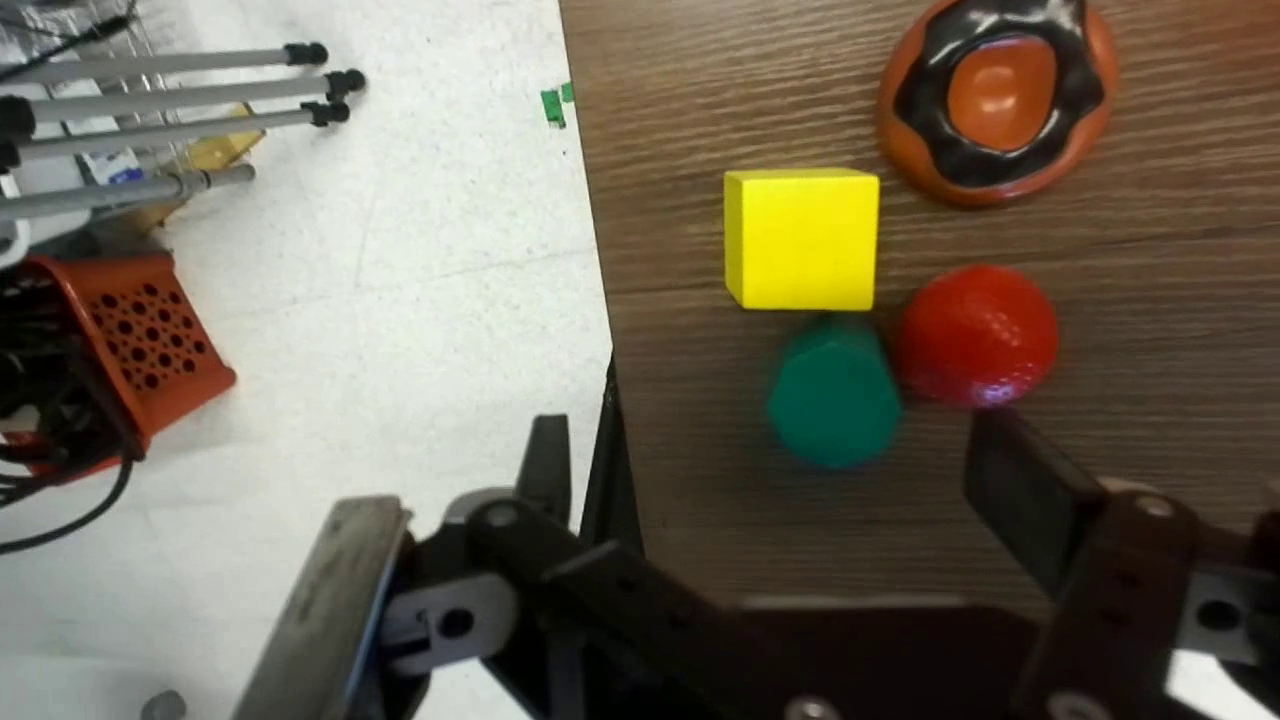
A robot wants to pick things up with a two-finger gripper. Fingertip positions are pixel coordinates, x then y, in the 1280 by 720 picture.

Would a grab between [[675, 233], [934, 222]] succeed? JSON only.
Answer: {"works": true}

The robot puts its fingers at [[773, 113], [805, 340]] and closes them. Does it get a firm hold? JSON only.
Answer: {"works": false, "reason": "blocked"}

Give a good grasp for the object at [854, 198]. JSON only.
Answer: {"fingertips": [[695, 234], [909, 231]]}

